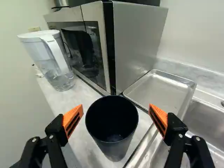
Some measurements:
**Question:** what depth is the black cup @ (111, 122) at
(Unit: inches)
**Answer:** 8.8 inches

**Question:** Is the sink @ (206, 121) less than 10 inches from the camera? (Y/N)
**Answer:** N

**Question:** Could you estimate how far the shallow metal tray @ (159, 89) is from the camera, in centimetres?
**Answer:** 43.2 centimetres

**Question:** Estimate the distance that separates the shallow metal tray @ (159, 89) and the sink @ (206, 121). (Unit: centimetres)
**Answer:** 24.4 centimetres

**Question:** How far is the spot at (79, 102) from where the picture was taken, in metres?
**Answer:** 0.380 metres

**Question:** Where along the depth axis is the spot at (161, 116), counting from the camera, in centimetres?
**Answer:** 13.3 centimetres

